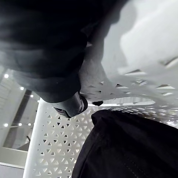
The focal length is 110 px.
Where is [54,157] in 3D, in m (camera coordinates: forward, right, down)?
(0.203, -0.062, 0.125)

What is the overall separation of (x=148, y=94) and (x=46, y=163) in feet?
0.68

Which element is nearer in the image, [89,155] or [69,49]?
[69,49]

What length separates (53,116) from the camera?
20.9 cm

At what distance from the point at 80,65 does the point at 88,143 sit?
0.17 m

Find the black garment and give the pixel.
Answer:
(137, 148)

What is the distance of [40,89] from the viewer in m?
0.07

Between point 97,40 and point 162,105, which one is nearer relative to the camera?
point 97,40

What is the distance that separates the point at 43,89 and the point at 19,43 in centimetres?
2.7

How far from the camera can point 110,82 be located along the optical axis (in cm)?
7.8

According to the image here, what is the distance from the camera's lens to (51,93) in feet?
0.23

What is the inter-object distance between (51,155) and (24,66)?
0.660 ft

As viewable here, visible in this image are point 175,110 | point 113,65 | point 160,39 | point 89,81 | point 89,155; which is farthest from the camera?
point 89,155

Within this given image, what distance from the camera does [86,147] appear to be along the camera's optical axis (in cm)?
18.7

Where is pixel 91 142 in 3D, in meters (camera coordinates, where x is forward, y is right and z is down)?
(0.188, 0.005, 0.091)

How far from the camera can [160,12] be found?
32 millimetres

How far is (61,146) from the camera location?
0.21 m

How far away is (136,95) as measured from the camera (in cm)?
9.3
